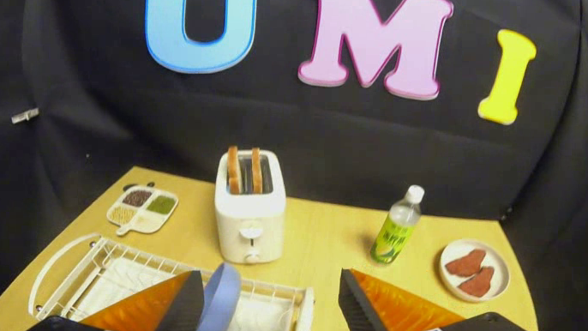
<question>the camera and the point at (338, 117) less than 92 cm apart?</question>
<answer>yep</answer>
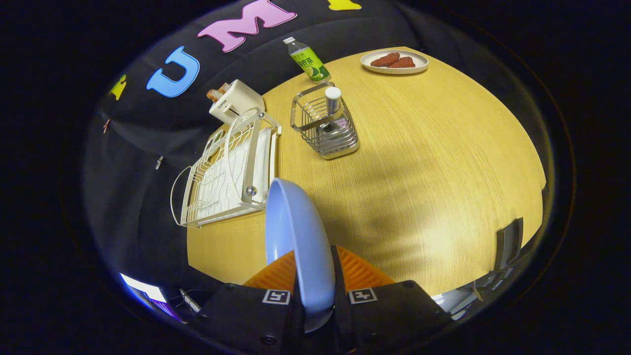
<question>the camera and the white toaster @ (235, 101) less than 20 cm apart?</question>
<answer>nope</answer>
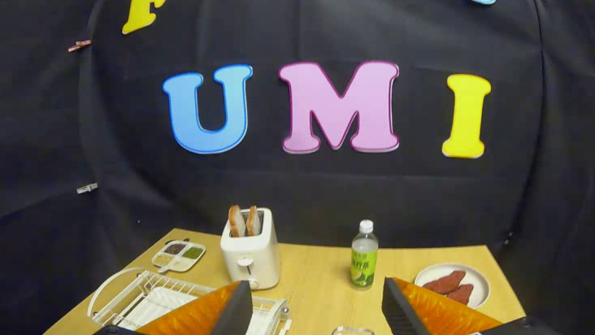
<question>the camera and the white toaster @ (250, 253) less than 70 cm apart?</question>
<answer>yep</answer>
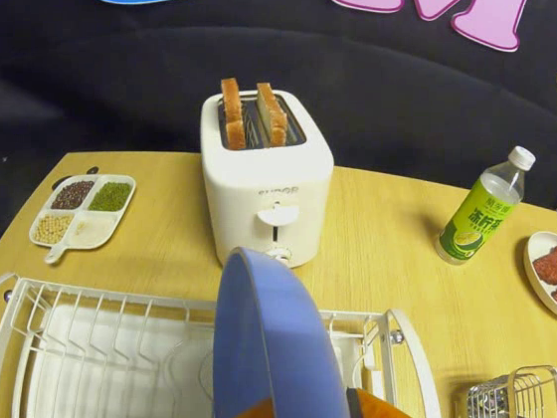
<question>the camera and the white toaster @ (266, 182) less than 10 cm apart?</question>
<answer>nope</answer>
